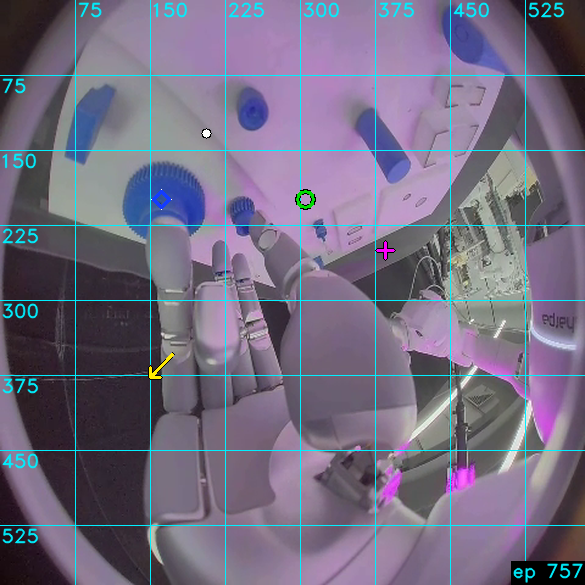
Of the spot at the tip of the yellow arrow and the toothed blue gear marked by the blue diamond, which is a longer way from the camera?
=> spot at the tip of the yellow arrow
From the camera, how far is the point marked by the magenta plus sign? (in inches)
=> 15.9
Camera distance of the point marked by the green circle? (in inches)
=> 5.9
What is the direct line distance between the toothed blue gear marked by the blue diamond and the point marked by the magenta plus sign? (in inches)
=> 18.9
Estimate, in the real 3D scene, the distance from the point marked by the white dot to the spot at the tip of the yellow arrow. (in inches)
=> 27.8
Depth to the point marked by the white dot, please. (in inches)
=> 2.8
